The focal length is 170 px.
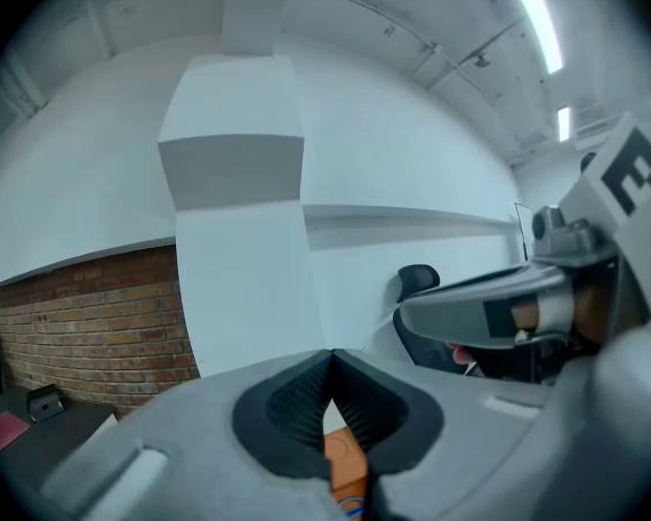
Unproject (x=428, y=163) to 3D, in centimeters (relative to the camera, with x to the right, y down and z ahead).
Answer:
(67.0, -64.1, 94.3)

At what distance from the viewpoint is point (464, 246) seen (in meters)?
1.266

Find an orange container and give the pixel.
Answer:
(345, 464)

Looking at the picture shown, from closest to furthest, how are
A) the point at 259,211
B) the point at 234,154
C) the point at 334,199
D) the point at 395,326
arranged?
the point at 234,154
the point at 259,211
the point at 334,199
the point at 395,326

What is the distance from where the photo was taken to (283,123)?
0.430 metres

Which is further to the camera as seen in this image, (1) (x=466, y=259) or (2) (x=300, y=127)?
(1) (x=466, y=259)

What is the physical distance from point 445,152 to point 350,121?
921 millimetres

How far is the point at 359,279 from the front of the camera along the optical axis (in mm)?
843

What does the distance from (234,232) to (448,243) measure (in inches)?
55.28

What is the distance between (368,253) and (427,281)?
0.421 metres

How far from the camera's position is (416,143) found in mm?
933

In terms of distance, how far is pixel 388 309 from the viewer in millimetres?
887

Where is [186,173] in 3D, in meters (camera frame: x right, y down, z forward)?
(-0.392, -0.249, 0.386)

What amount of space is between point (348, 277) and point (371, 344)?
0.383 meters

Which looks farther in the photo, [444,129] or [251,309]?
[444,129]

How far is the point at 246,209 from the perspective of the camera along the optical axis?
1.698 ft

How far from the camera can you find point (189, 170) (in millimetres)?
385

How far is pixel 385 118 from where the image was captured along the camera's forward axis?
86.3cm
